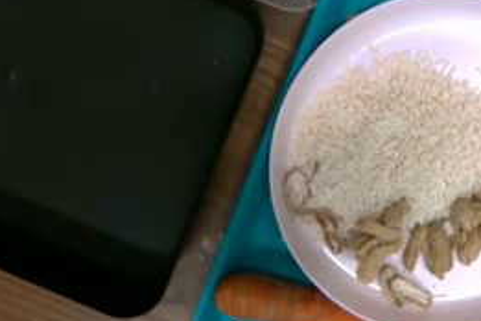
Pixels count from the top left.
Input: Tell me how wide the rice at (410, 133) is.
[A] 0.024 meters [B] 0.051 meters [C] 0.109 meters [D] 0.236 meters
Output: C
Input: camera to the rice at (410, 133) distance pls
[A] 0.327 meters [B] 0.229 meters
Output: A
